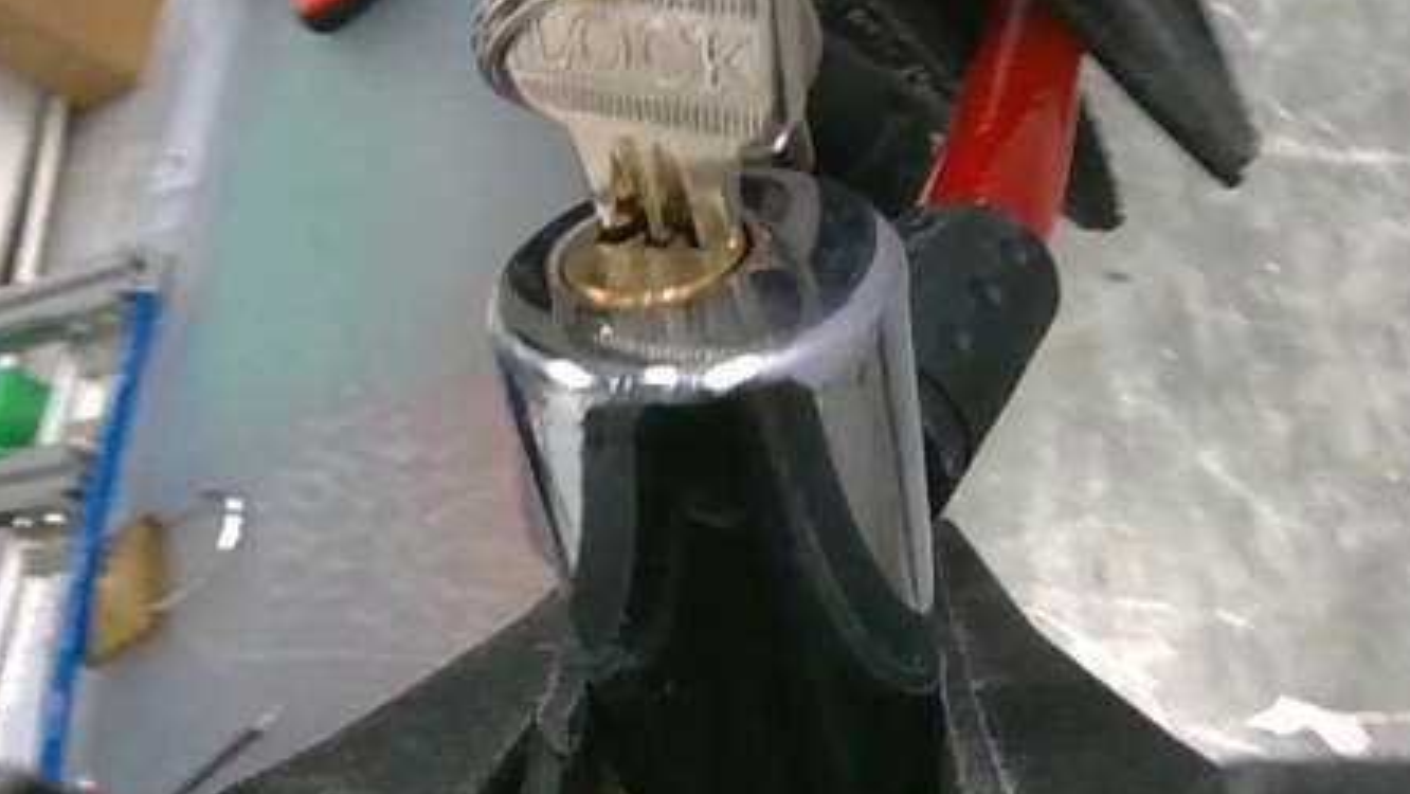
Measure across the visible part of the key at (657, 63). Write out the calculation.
Real span ~ 2.1 cm
Opposite edges: (485, 73), (818, 54)
Apparent span = sqrt((818 - 485)**2 + (73 - 54)**2) = 334 px
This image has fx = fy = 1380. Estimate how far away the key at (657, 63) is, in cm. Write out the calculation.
Distance = focal length * real span / apparent span = 1380 * 2.1 / 334 = 8.7 cm
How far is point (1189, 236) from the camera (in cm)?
48.2
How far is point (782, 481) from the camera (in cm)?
8.6
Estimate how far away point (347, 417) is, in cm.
67.0
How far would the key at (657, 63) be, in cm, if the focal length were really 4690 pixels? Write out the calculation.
Distance = focal length * real span / apparent span = 4690 * 2.1 / 334 = 29.5 cm
